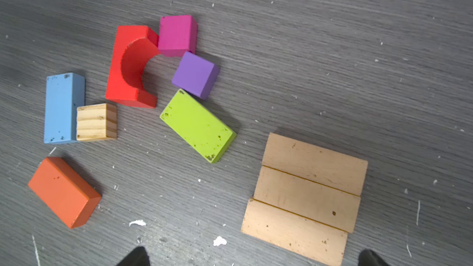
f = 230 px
> In a mirror-image copy of this photo, is the purple block at pixel x=196, y=73 to the right or left of the orange block at pixel x=69, y=195?
left
> Seen by the camera, which item is not farther right, the purple block at pixel x=196, y=73 or the orange block at pixel x=69, y=195?
the orange block
